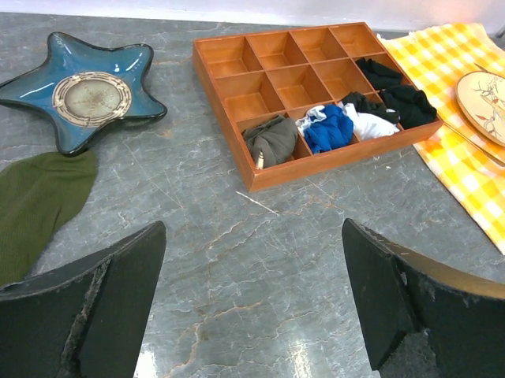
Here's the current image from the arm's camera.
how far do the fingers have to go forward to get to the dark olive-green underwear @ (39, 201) Approx. 13.3 cm.
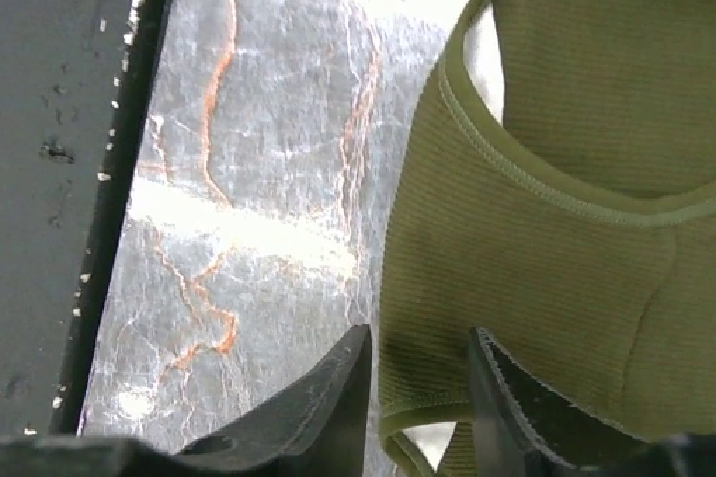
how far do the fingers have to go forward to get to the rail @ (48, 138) Approx. 5.3 cm.
